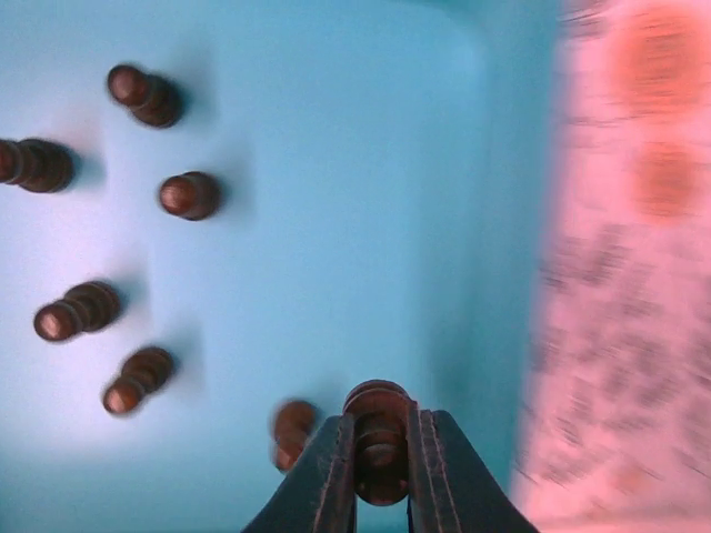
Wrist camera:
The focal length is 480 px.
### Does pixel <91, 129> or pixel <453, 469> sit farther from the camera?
Pixel <91, 129>.

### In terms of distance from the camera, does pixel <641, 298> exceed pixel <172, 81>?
Yes.

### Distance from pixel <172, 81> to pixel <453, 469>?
5.3 in.

